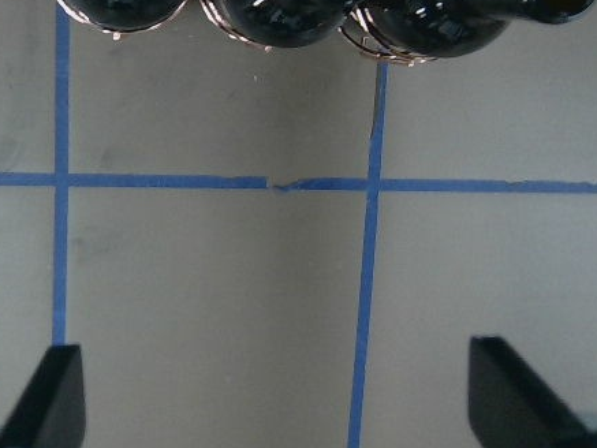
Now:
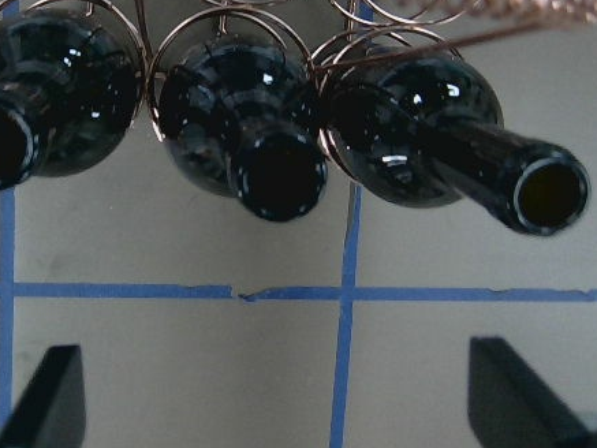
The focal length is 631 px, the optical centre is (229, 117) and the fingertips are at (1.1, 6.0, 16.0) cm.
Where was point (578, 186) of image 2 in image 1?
out of view
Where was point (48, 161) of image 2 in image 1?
[121, 10]
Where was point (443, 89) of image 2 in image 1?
out of view
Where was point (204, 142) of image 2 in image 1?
out of view
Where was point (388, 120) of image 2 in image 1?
out of view
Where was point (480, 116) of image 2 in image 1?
out of view
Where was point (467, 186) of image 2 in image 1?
[497, 3]
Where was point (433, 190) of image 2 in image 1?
[465, 28]
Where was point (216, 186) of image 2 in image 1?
[271, 35]
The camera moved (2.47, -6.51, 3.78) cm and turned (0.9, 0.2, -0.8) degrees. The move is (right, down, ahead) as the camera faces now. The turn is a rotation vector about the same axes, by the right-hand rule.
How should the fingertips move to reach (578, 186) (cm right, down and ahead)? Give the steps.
Match in image 1: out of view, so can't triangulate
Depth by eye ≈ 18.7 cm
Right of the camera = (x − centre x) × depth ÷ focal length = (578 − 229) × 18.7 ÷ 631 = 10.3 cm
Down from the camera = (y − centre y) × depth ÷ focal length = (186 − 117) × 18.7 ÷ 631 = 2.0 cm
From the fingertips = (right, down, depth) − fingertips = (10.3, 2.0, 18.7) − (1.1, 6.0, 16.0) = (9.2, -4.0, 2.7) cm
Is that point where the fingertips would close? no
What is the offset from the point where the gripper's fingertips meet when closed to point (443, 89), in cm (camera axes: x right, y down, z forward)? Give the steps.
Match in image 1: out of view, so can't triangulate
Depth by eye ≈ 26.3 cm
Right of the camera = (x − centre x) × depth ÷ focal length = (443 − 229) × 26.3 ÷ 631 = 8.9 cm
Down from the camera = (y − centre y) × depth ÷ focal length = (89 − 117) × 26.3 ÷ 631 = -1.2 cm
From the fingertips = (right, down, depth) − fingertips = (8.9, -1.2, 26.3) − (1.1, 6.0, 16.0) = (7.8, -7.2, 10.3) cm
Is that point where the fingertips would close? no
